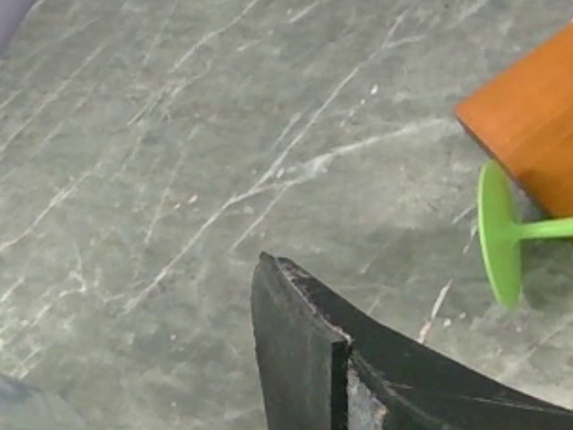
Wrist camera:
(1) What's the range from the camera to the surface at column 333, row 17? Spell it out.
Solution: sixty centimetres
(2) Has the surface at column 23, row 139 got more than 41 centimetres of space between it and the camera? (Y/N)
Solution: Y
(3) hey which is further back, the surface at column 515, row 415 or the surface at column 282, row 288
Solution: the surface at column 282, row 288
(4) From where the camera sits, does the surface at column 59, row 315 lie nearer than the surface at column 570, row 271? (Y/N)
Solution: N
(5) Tell me how far into the scene the surface at column 269, row 228 sits, measured from the camera. Spell it out.
Solution: fifty-five centimetres
